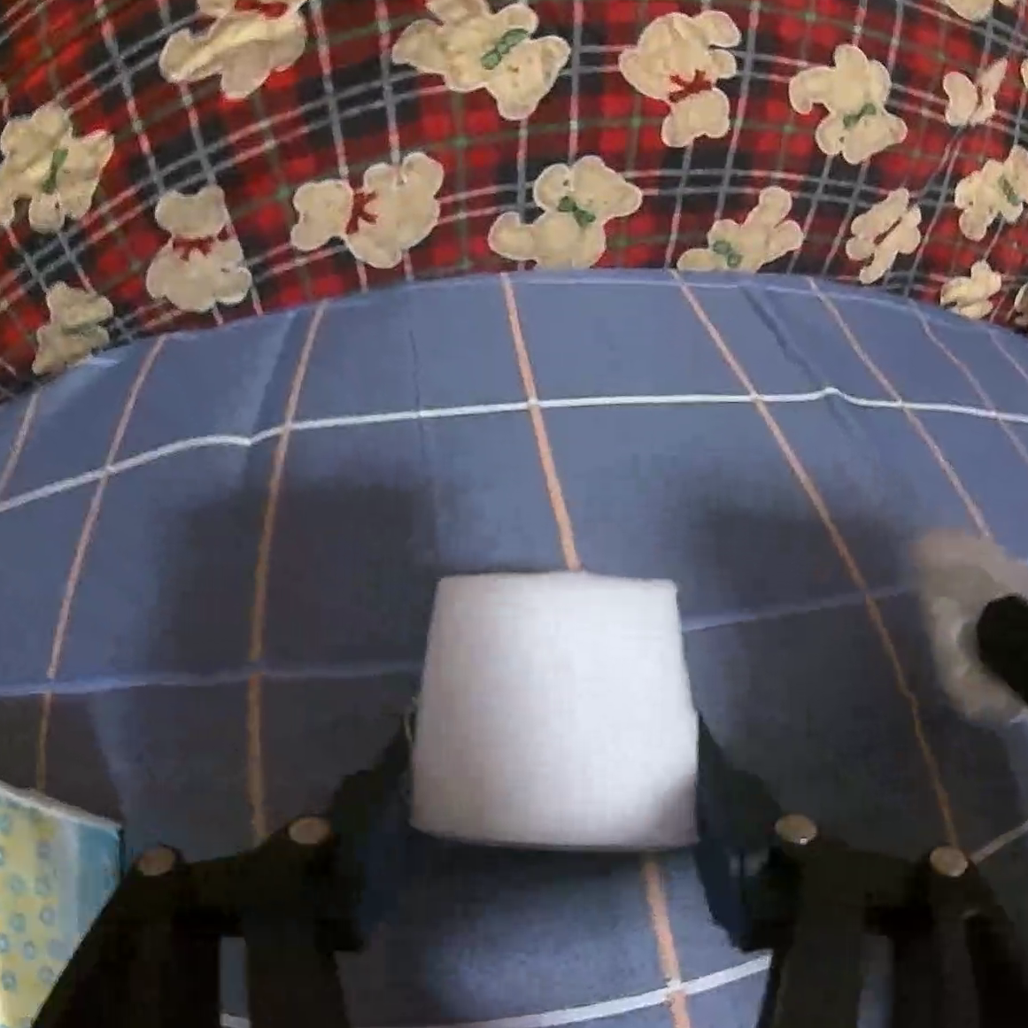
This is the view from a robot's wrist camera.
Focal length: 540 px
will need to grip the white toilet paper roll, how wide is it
Roughly 5.4 centimetres.
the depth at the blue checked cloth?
Roughly 13.9 centimetres.
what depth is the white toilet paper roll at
Roughly 10.0 centimetres.
